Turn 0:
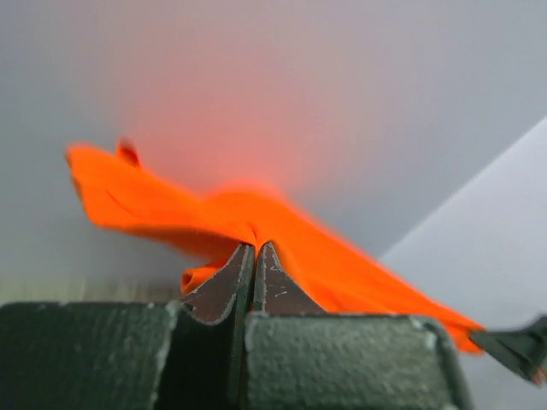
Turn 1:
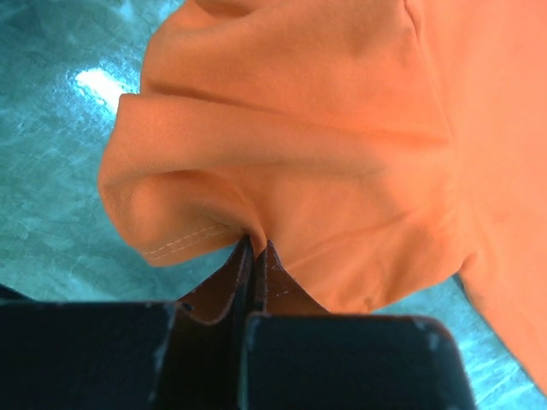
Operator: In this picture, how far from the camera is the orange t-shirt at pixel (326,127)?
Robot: 137 mm
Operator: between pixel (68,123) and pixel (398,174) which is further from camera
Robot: pixel (398,174)
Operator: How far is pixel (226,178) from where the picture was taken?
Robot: 140 mm
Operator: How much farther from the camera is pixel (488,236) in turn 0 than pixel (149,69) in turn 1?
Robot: 726 mm
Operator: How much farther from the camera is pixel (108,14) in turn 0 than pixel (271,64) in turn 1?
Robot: 241 mm
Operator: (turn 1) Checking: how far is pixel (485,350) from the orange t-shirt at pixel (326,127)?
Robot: 200 mm
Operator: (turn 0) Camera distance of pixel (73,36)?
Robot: 369 mm
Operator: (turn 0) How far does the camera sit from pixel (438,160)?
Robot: 778 mm
